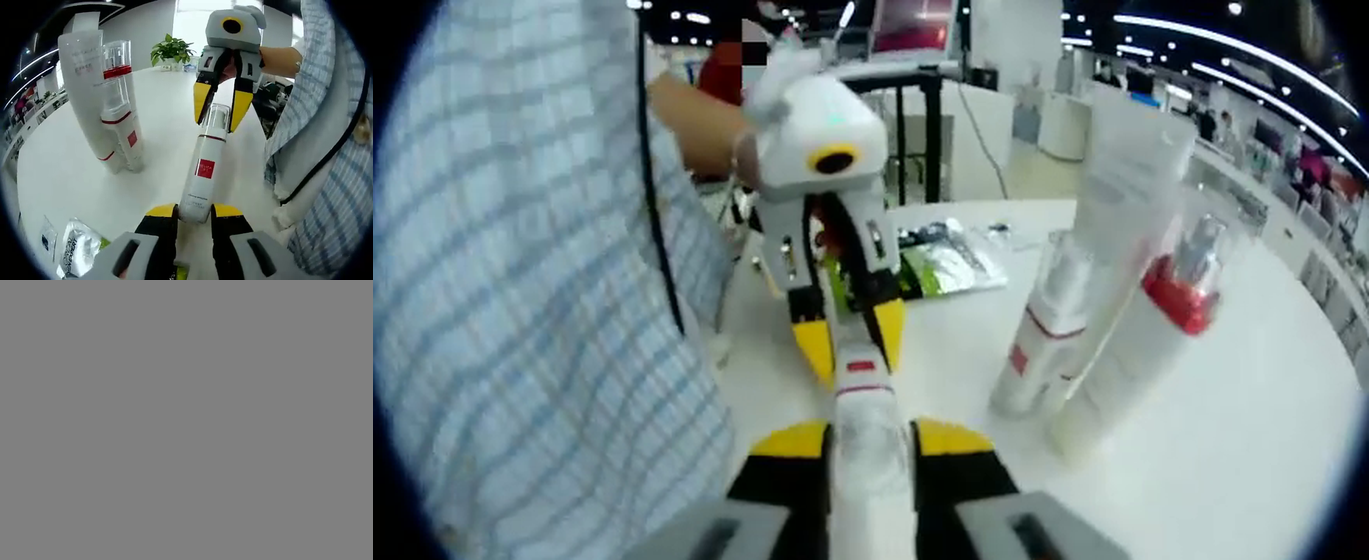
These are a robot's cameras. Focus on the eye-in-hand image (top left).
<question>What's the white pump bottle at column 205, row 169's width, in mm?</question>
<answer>Best guess: 26mm.</answer>
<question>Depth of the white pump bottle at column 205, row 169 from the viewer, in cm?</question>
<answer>Maybe 10.2cm.</answer>
